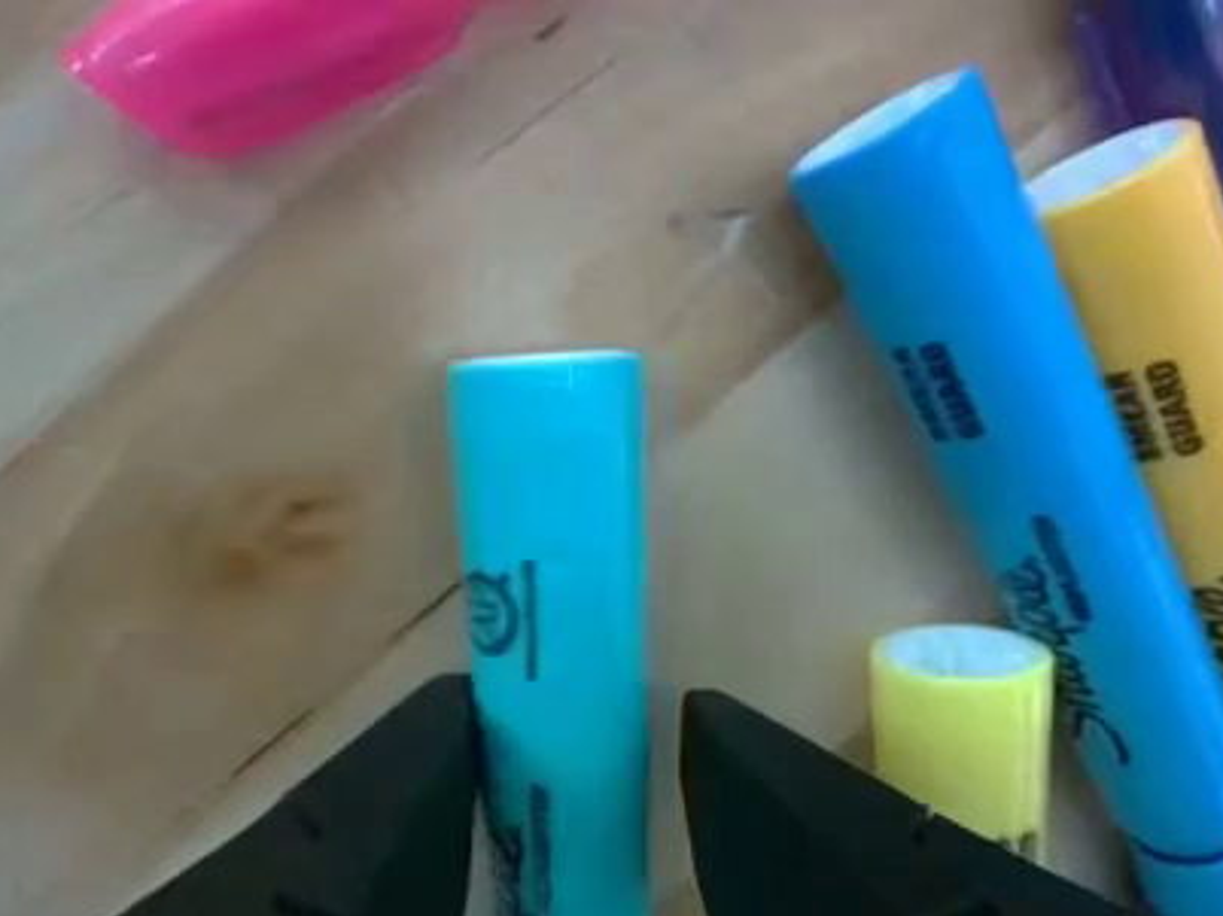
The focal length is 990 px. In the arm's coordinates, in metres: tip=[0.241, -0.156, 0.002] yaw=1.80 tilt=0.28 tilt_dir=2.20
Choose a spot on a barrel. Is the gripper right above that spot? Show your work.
Barrel: at (561, 807)
Spot straight below the gripper: (571, 727)
Error right in the picture ≈ -0.006 m
Error up in the picture ≈ -0.001 m
Picture right, in the arm's axes = (cos(yaw), sin(yaw)) = (cos(1.80), sin(1.80)) = (-0.227, 0.974)
Picture up, in the arm's axes = (-sin(yaw), cos(yaw)) = (-0.974, -0.227)
Move = error right · picture right + error up · picture up = -0.006 · (-0.227, 0.974) + (-0.001) · (-0.974, -0.227) = (0.002, -0.006) m
Target = tip + move = (0.241, -0.156) + (0.002, -0.006) = (0.243, -0.162) m
Length of the move = √(0.002² + (-0.006)²) = 0.006 m
Lined up (within 0.02 m)? 0.006 < 0.02, so yes
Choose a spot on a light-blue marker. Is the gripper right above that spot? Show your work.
Light-blue marker: at (546, 610)
Spot straight below the gripper: (571, 727)
Error right in the picture ≈ -0.008 m
Error up in the picture ≈ 0.019 m
Picture right, in the arm's axes = (cos(yaw), sin(yaw)) = (cos(1.80), sin(1.80)) = (-0.227, 0.974)
Picture up, in the arm's axes = (-sin(yaw), cos(yaw)) = (-0.974, -0.227)
Move = error right · picture right + error up · picture up = -0.008 · (-0.227, 0.974) + 0.019 · (-0.974, -0.227) = (-0.017, -0.012) m
Target = tip + move = (0.241, -0.156) + (-0.017, -0.012) = (0.224, -0.168) m
Length of the move = √((-0.017)² + (-0.012)²) = 0.021 m
Lined up (within 0.02 m)? 0.021 ≥ 0.02, so no
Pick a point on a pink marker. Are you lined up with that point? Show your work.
Pink marker: at (260, 62)
Spot straight below the gripper: (571, 727)
Error right in the picture ≈ -0.030 m
Error up in the picture ≈ 0.066 m
Picture right, in the arm's axes = (cos(yaw), sin(yaw)) = (cos(1.80), sin(1.80)) = (-0.227, 0.974)
Picture up, in the arm's axes = (-sin(yaw), cos(yaw)) = (-0.974, -0.227)
Move = error right · picture right + error up · picture up = -0.030 · (-0.227, 0.974) + 0.066 · (-0.974, -0.227) = (-0.057, -0.044) m
Target = tip + move = (0.241, -0.156) + (-0.057, -0.044) = (0.184, -0.200) m
Length of the move = √((-0.057)² + (-0.044)²) = 0.072 m
Lined up (within 0.02 m)? 0.072 ≥ 0.02, so no
